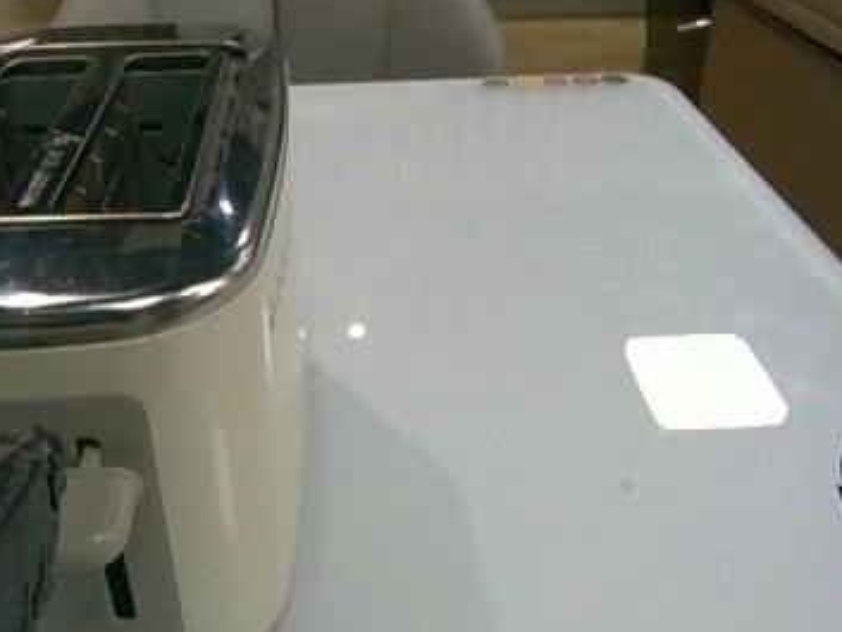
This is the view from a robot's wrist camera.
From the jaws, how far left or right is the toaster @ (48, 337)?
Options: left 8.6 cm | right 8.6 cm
left 8.6 cm
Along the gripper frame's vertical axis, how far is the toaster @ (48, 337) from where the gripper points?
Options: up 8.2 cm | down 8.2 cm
down 8.2 cm
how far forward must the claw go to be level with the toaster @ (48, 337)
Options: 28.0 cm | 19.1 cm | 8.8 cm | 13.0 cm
13.0 cm
